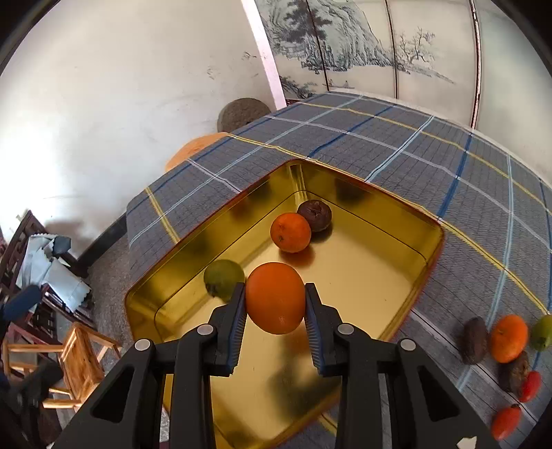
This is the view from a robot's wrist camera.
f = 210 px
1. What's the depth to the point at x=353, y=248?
194 millimeters
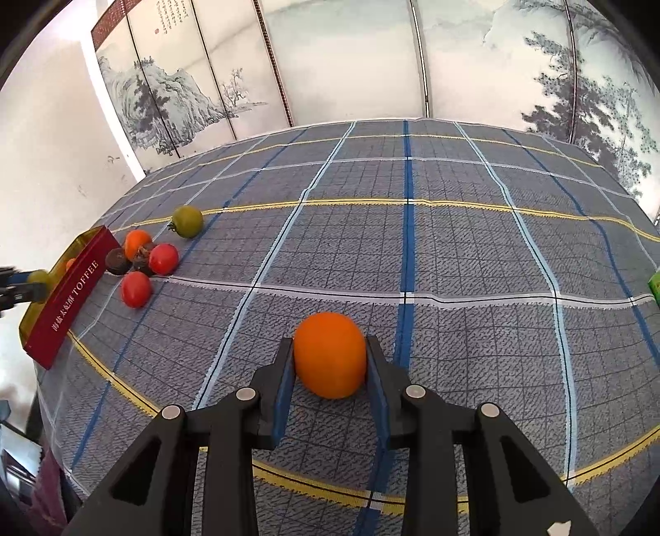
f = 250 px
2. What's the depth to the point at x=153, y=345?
157 millimeters
